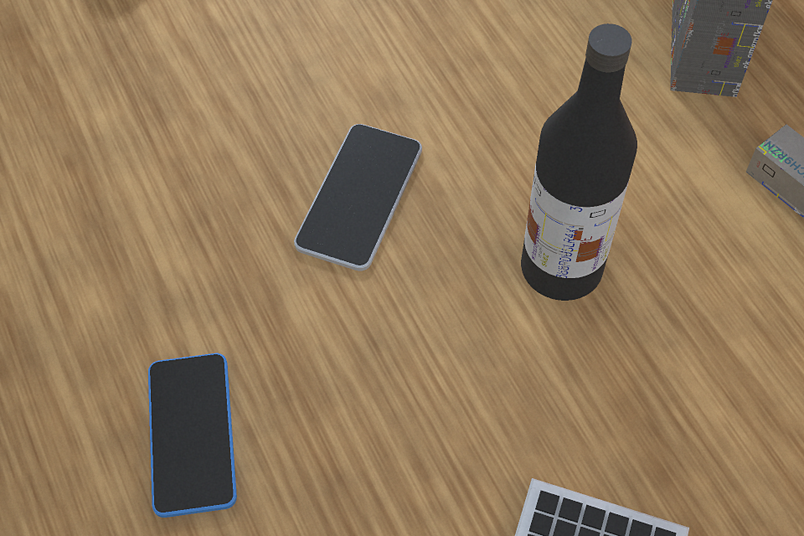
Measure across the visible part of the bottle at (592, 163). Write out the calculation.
Actual size ~ 7.3 cm
Edges: (538, 150), (629, 173)
Size in pixels = sqrt((629 - 538)**2 + (173 - 150)**2) = 94 px
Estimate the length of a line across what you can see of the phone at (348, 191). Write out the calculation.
Actual size ~ 7.5 cm
Edges: (324, 180), (393, 212)
Size in pixels = sqrt((393 - 324)**2 + (212 - 180)**2) = 76 px
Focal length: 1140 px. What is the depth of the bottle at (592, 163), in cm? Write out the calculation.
Depth = focal length * actual size / size in pixels = 1140 * 7.3 / 94 = 88.5 cm
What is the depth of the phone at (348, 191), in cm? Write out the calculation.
Depth = focal length * actual size / size in pixels = 1140 * 7.5 / 76 = 112.5 cm
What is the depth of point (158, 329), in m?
1.02
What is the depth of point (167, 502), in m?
0.93
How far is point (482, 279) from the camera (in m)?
1.04
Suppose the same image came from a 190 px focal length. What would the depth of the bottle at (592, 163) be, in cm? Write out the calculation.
Depth = focal length * actual size / size in pixels = 190 * 7.3 / 94 = 14.8 cm
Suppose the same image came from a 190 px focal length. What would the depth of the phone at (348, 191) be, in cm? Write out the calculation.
Depth = focal length * actual size / size in pixels = 190 * 7.5 / 76 = 18.8 cm
